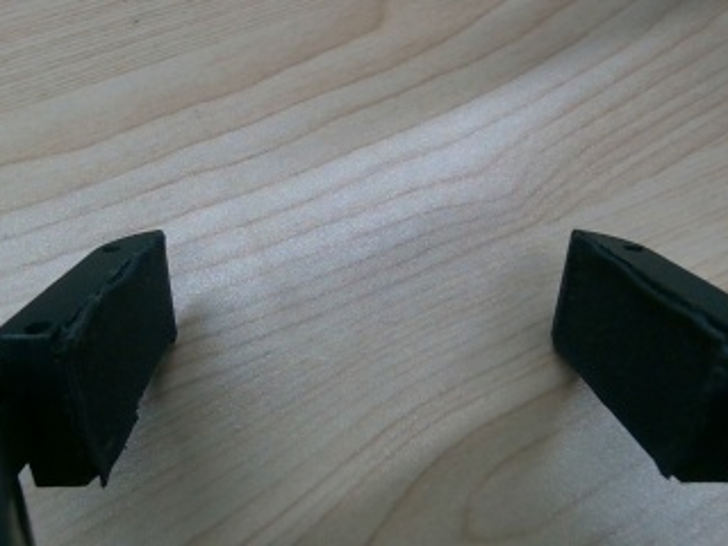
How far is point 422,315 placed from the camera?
10.3 centimetres

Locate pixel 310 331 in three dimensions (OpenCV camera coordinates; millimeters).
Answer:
(-11, 12, 99)

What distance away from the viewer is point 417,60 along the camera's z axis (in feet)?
0.433

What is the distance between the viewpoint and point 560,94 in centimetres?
13.0

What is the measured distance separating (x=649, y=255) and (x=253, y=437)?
0.074m

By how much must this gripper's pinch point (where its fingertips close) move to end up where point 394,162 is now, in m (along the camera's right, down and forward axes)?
(0.004, -0.033, 0.004)

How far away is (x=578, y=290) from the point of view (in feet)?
0.288

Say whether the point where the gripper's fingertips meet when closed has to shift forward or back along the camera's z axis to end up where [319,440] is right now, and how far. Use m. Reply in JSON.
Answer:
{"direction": "back", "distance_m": 0.022}

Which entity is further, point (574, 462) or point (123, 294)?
point (574, 462)

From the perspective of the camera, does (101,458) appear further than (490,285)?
No

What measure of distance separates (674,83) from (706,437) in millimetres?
106

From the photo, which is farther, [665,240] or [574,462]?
[665,240]

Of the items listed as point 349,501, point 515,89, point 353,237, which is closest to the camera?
point 349,501

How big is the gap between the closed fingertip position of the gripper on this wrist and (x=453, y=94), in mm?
58

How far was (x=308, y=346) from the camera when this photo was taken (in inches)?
3.85

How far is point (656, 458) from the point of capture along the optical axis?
0.073 meters

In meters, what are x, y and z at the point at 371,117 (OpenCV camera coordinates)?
(0.002, -0.039, 0.123)

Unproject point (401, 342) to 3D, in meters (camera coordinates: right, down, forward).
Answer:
(0.007, 0.014, 0.100)

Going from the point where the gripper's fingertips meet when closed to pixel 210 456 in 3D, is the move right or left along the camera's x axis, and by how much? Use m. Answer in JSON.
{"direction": "left", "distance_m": 0.031}

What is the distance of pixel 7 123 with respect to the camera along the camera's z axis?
113mm

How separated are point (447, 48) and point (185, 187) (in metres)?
0.079

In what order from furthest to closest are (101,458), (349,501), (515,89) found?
(515,89) > (349,501) > (101,458)

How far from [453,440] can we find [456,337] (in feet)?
0.066

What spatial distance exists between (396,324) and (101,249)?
57 mm

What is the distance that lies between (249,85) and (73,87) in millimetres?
44

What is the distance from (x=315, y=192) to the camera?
0.368 feet

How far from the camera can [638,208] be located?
4.63 inches
